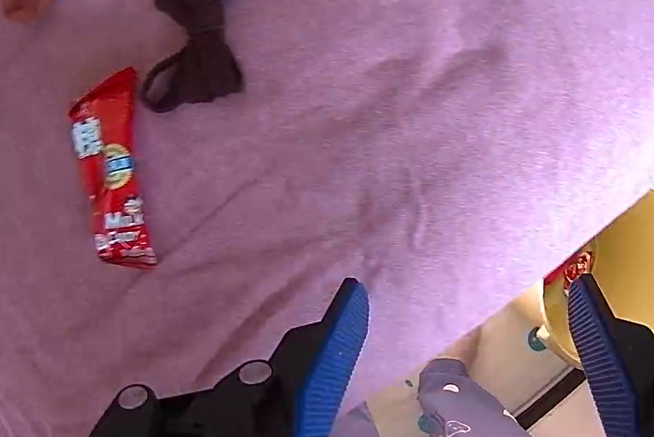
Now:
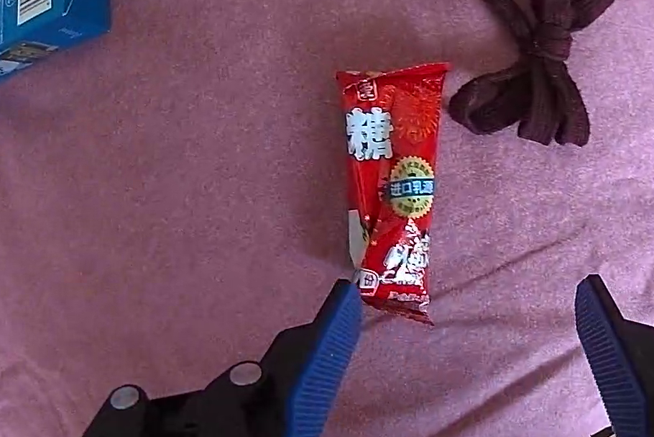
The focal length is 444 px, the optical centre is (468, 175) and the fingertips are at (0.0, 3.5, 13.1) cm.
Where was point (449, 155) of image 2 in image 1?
[154, 135]
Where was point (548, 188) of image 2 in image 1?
[235, 137]
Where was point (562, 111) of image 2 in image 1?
[204, 72]
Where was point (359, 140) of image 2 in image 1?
[81, 144]
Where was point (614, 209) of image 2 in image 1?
[302, 138]
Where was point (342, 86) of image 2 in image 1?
[70, 111]
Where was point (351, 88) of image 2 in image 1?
[72, 110]
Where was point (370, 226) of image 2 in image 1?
[95, 203]
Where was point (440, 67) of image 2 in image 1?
[124, 72]
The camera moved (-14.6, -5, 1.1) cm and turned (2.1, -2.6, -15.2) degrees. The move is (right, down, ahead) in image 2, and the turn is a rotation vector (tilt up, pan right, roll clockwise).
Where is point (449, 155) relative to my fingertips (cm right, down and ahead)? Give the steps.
In image 1: (154, 135)
Lens distortion: too large to triangulate
Depth ≈ 19.8 cm
Right of the camera = (x - centre x) × depth / focal length = (449 - 468) × 19.8 / 444 = -0.8 cm
Down from the camera = (y - centre y) × depth / focal length = (155 - 175) × 19.8 / 444 = -0.9 cm
Offset = (right, down, depth) - fingertips = (-0.8, -0.9, 19.8) - (0.0, 3.5, 13.1) = (-0.8, -4.4, 6.7) cm
Between the fingers? no
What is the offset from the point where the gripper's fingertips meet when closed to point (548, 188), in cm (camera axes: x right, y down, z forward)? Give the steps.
In image 1: (235, 137)
Lens distortion: too large to triangulate
Depth ≈ 20.9 cm
Right of the camera = (x - centre x) × depth / focal length = (548 - 468) × 20.9 / 444 = 3.8 cm
Down from the camera = (y - centre y) × depth / focal length = (188 - 175) × 20.9 / 444 = 0.6 cm
Offset = (right, down, depth) - fingertips = (3.8, 0.6, 20.9) - (0.0, 3.5, 13.1) = (3.8, -2.9, 7.8) cm
Between the fingers? no
